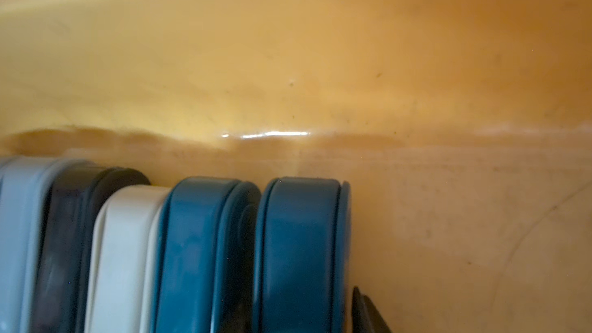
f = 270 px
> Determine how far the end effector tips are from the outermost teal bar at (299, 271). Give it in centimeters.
I estimate 2.2 cm.
